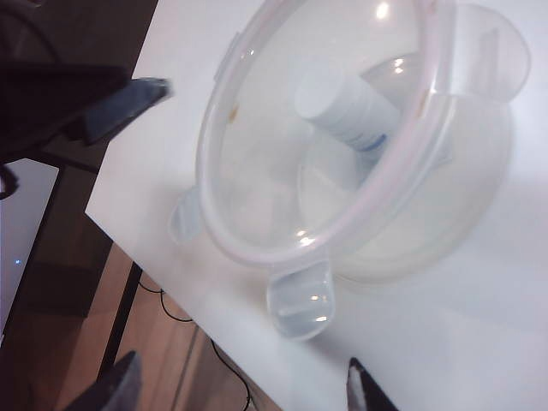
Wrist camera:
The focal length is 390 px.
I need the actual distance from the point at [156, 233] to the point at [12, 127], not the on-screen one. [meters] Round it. About 0.26m
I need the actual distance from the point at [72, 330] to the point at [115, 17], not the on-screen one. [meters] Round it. About 2.06m
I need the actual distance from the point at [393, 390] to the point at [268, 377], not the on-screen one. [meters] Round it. About 0.09m
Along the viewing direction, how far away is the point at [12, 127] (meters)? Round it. About 0.20m
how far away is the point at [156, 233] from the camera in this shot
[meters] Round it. About 0.45m
